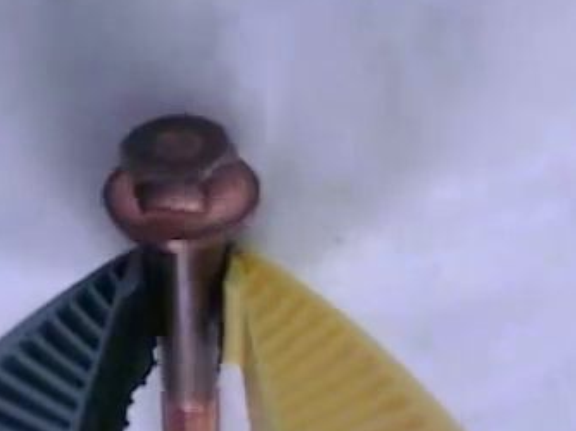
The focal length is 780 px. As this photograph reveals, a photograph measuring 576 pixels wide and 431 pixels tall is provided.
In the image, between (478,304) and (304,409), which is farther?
(478,304)

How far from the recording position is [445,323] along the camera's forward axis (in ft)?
0.425

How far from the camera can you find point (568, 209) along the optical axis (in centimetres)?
11.8

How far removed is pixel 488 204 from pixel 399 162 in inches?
0.58

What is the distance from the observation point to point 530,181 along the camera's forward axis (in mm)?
115

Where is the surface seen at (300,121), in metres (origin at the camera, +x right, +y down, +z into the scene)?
(0.002, -0.013, 0.111)

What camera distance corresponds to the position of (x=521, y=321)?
5.07 inches

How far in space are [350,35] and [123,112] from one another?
0.034 meters

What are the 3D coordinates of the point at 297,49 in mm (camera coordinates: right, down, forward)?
(1, -23, 105)

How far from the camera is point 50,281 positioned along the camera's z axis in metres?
0.127

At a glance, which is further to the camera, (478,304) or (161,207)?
(478,304)

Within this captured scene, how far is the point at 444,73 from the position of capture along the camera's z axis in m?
0.106

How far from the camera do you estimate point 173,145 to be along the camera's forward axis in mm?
104

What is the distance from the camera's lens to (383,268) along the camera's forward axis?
0.124m

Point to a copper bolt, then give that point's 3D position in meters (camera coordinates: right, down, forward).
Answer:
(181, 192), at (-0.014, -0.003, 0.100)

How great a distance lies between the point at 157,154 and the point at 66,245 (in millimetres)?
30
